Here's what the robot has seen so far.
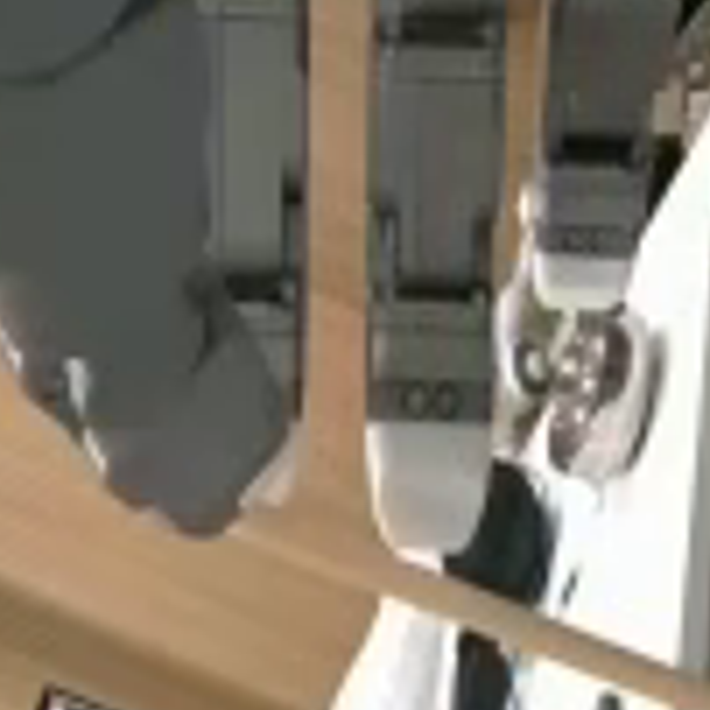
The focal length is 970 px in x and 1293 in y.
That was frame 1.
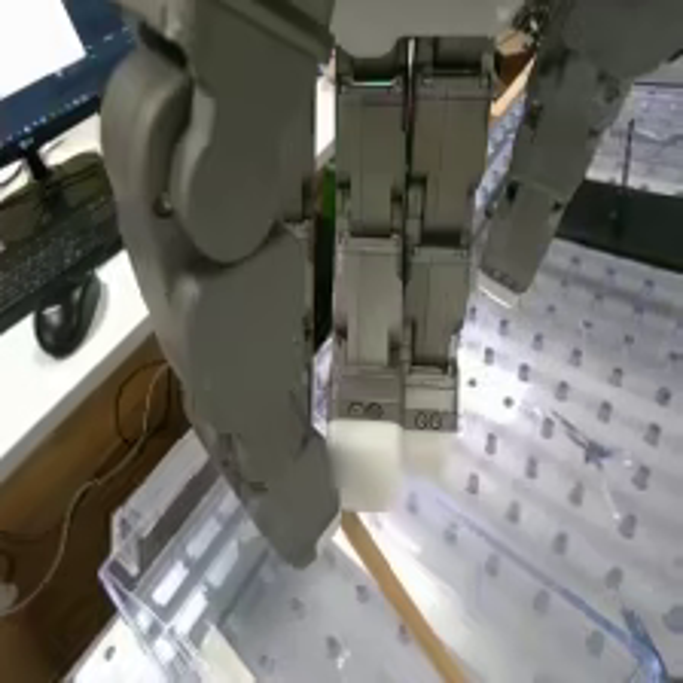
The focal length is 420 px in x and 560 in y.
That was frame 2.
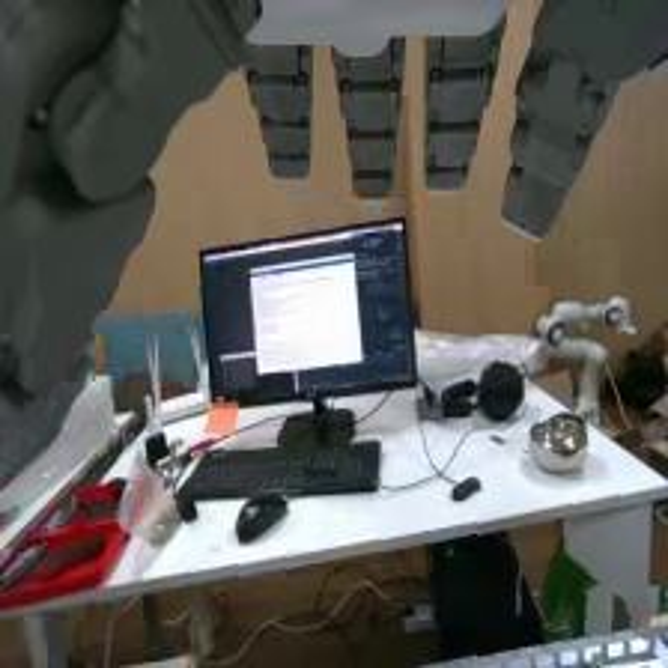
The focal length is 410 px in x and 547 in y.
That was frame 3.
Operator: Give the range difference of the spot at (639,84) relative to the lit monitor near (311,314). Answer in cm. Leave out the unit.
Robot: 159.8
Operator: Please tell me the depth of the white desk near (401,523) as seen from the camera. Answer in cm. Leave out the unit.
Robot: 74.2
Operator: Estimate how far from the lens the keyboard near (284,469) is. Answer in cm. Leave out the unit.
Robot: 92.7
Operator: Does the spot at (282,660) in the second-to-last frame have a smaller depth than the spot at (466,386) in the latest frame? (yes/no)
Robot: yes
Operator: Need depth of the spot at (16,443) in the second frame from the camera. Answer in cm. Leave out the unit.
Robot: 43.0
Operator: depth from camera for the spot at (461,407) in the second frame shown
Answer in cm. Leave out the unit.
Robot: 27.9
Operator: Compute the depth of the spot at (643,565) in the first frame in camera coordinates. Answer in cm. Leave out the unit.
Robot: 62.4
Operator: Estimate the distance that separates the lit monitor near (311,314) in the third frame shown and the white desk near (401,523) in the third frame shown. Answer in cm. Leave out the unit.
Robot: 47.2
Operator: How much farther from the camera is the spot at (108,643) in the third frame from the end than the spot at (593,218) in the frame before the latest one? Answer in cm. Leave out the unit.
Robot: 221.3
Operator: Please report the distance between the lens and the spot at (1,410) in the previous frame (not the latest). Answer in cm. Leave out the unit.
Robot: 46.0
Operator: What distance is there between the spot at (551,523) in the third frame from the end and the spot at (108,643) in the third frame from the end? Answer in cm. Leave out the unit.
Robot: 192.0
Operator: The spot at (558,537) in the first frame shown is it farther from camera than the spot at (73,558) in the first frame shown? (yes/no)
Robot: no
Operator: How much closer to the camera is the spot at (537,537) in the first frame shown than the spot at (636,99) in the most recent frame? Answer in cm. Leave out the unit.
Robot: 180.2
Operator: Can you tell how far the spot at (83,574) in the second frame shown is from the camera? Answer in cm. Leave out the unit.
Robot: 116.7
